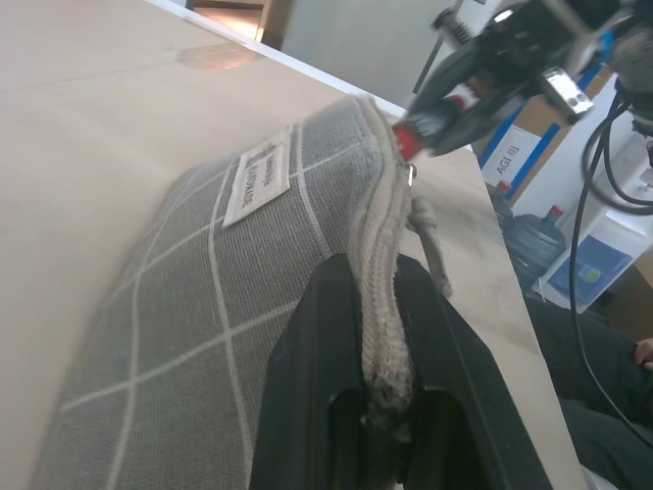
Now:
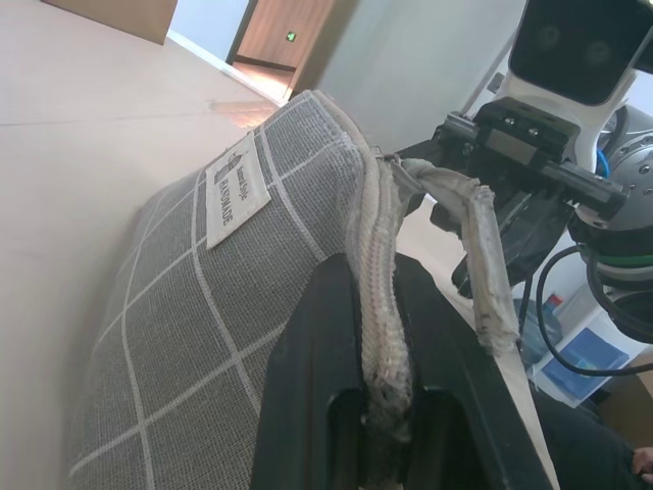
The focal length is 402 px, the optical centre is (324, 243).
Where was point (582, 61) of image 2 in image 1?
out of view
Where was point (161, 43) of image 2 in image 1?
out of view
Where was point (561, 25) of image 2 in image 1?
out of view
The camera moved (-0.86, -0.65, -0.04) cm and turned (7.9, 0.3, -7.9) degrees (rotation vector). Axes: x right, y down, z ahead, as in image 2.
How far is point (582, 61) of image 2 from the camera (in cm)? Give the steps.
Match in image 1: out of view, so can't triangulate
Estimated depth ≈ 14.5 cm
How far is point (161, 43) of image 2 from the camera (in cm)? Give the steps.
Match in image 1: out of view, so can't triangulate
Estimated depth ≈ 60.7 cm
